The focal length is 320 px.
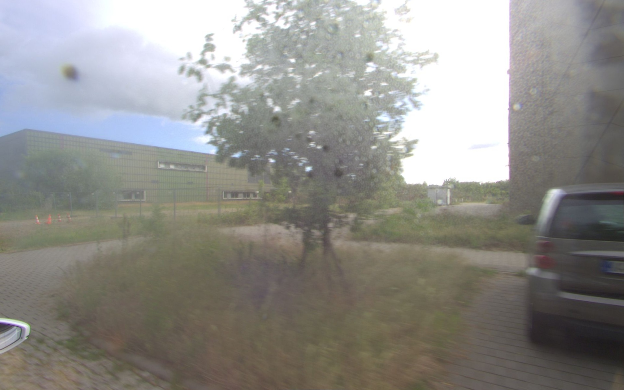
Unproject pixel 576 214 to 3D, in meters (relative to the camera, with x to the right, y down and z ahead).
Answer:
(2.61, 0.13, 3.16)

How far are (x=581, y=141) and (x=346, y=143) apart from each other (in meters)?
13.9

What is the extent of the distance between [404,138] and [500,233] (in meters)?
6.97

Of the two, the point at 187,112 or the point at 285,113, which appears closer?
the point at 285,113

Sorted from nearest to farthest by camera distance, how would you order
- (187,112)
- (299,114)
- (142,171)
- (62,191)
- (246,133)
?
(299,114)
(187,112)
(246,133)
(62,191)
(142,171)

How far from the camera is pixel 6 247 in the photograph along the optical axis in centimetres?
1007

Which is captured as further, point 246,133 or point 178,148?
point 178,148

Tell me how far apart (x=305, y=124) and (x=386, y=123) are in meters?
0.96

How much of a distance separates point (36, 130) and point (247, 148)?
2082 inches

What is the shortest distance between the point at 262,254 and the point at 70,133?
172 feet

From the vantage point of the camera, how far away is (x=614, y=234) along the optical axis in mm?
2793

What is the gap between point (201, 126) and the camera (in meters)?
3.69

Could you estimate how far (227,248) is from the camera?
6625mm

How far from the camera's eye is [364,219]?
4.35 m

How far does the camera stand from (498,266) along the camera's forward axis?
6.28 metres

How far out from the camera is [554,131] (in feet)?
43.7

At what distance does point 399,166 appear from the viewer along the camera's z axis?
433 centimetres

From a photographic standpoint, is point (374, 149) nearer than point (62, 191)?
Yes

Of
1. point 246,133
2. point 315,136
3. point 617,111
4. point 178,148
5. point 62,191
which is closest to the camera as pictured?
point 246,133

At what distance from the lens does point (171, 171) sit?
59512mm

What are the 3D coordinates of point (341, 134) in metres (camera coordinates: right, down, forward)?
(0.34, -0.75, 3.72)

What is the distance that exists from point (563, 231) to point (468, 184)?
73.4m

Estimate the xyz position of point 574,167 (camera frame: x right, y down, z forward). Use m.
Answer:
(10.68, -1.31, 13.00)
